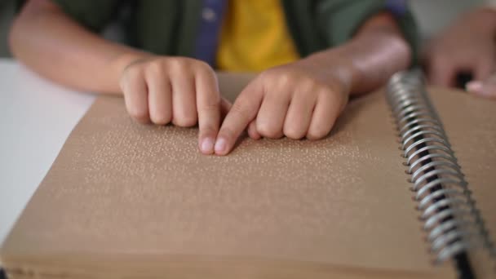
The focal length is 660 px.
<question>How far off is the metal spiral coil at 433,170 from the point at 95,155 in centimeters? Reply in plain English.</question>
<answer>roughly 25.7cm</answer>
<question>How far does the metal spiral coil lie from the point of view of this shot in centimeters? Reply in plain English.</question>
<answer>The metal spiral coil sits about 48.9cm away.</answer>
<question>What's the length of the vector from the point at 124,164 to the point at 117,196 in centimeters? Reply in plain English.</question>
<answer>Close to 3.9cm.</answer>
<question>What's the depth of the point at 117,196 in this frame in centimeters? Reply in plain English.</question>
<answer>The point at 117,196 sits about 46.8cm away.</answer>
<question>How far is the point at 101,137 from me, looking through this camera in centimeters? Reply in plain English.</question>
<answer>Roughly 53.7cm.</answer>
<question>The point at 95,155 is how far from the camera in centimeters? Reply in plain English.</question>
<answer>51.2cm from the camera.</answer>
